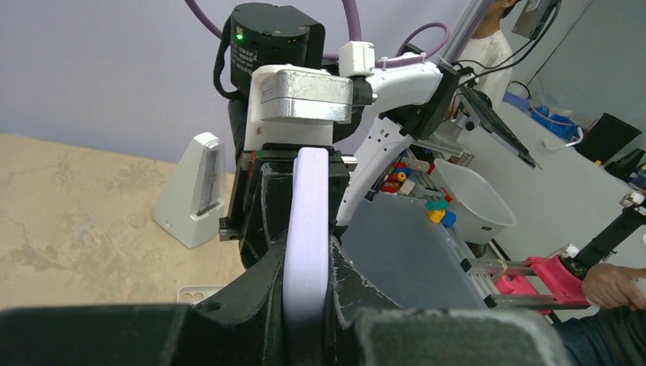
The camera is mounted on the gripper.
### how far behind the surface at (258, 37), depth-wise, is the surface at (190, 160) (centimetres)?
About 32.4 cm.

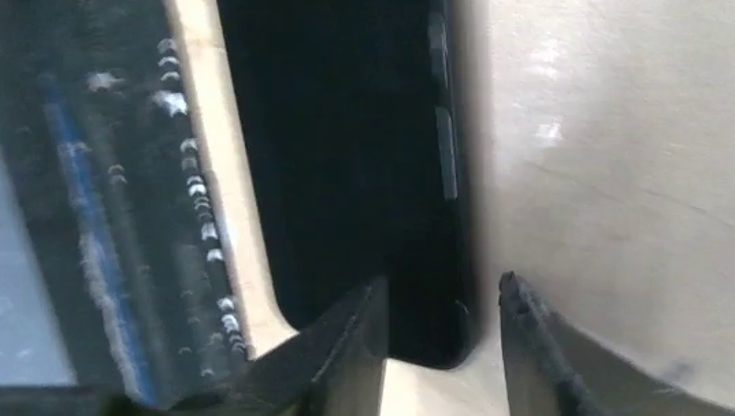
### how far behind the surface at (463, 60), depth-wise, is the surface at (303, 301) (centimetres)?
About 5.1 cm.

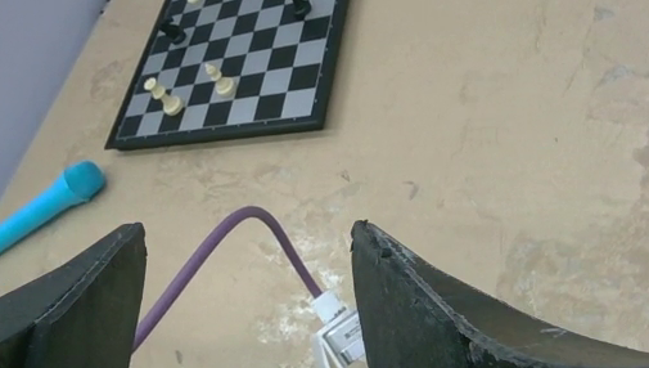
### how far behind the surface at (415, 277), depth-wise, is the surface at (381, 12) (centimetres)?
About 54.4 cm.

